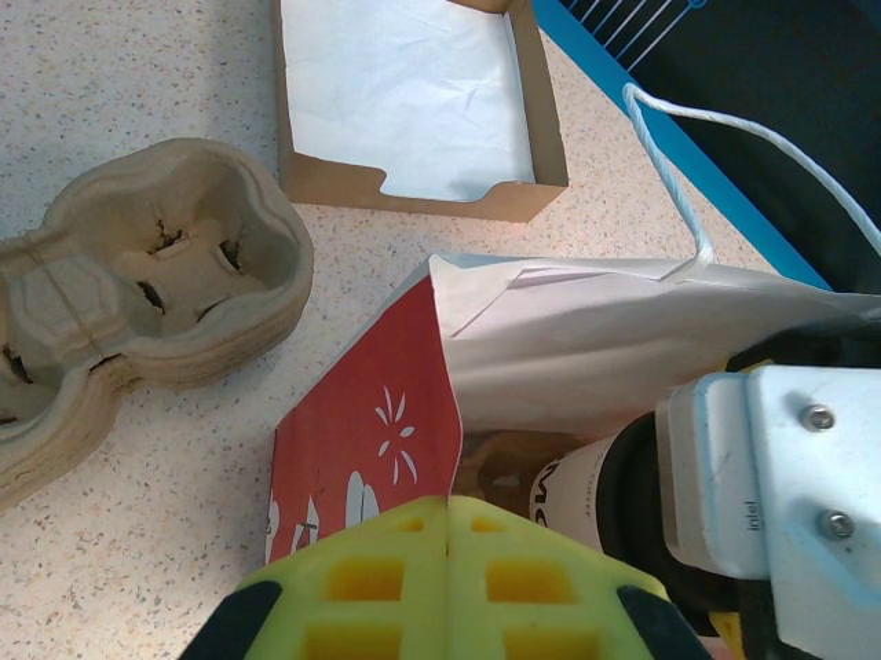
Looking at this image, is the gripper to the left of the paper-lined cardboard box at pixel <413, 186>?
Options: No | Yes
No
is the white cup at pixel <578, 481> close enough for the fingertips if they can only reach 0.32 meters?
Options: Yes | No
Yes
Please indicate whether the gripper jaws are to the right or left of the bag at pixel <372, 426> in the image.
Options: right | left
right
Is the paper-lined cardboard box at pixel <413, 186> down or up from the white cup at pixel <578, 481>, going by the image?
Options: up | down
up
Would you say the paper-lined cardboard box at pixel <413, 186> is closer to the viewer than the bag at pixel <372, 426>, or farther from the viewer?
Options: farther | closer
farther
